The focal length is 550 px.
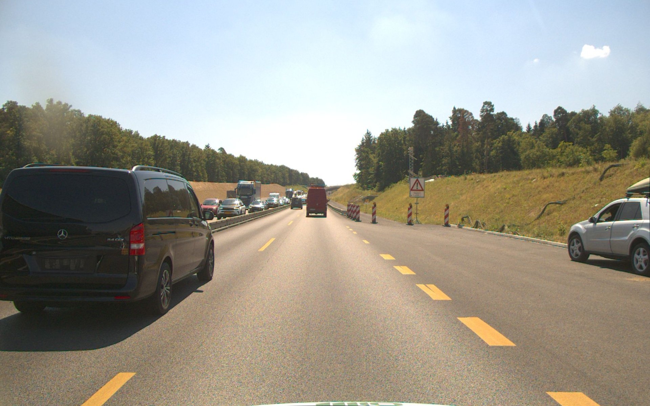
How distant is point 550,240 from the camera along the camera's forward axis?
899 inches

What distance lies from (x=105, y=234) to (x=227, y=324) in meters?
2.02

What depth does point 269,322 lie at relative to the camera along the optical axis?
6.89m

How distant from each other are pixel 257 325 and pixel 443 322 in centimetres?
237

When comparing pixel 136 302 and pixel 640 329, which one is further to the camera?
pixel 640 329

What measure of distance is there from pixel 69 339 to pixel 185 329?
4.11 feet

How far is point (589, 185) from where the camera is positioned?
1123 inches

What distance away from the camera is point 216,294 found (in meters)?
8.98

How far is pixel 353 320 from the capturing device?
7.14m

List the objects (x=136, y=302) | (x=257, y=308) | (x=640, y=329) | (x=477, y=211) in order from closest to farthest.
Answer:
(x=136, y=302) → (x=640, y=329) → (x=257, y=308) → (x=477, y=211)

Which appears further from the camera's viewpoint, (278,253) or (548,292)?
(278,253)

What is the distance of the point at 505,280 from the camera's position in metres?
10.9

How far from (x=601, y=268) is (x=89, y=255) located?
1211cm

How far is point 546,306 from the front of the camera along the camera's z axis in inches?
325

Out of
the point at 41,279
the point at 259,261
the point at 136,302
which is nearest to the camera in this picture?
the point at 41,279

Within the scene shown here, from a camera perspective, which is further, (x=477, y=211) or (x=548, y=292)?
(x=477, y=211)

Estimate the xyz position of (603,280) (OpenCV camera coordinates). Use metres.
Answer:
(5.62, 1.59, 11.25)

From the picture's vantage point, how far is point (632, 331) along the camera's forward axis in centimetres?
674

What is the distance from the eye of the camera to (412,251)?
674 inches

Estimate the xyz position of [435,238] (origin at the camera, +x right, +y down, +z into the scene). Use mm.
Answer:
(4671, 1629, 24359)

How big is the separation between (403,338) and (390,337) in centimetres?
15

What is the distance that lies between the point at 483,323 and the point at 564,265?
8232 mm

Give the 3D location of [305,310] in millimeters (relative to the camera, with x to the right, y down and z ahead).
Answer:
(-350, 1494, 7768)
